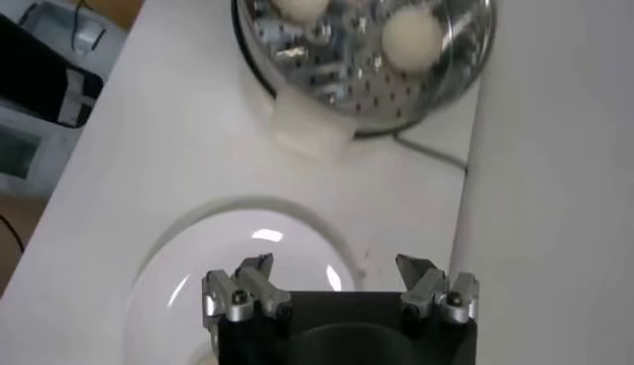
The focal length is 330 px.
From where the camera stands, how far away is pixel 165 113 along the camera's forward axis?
477mm

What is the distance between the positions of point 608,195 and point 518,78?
0.262 meters

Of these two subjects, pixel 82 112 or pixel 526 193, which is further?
pixel 82 112

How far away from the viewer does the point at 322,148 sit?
52.5 cm

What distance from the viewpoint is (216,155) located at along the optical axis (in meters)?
0.484

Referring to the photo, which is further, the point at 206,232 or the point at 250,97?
the point at 250,97

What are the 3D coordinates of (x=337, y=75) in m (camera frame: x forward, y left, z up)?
(0.389, -0.020, 0.129)

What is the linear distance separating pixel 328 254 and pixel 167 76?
0.360 m

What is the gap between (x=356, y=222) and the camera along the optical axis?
519mm

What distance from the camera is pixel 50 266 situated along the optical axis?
1.345 feet

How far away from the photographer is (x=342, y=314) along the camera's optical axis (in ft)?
0.490

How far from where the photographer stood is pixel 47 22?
0.975 m

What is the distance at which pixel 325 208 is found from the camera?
51.1cm

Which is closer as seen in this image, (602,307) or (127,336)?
(602,307)

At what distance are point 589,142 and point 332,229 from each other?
345 millimetres

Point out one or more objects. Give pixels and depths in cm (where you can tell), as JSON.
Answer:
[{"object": "steamer", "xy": [466, 59], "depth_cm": 36.9}, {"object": "plate", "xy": [195, 287]}]

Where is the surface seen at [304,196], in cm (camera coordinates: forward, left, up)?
(50.6, 2.5, -2.0)

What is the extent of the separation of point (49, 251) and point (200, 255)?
0.611ft
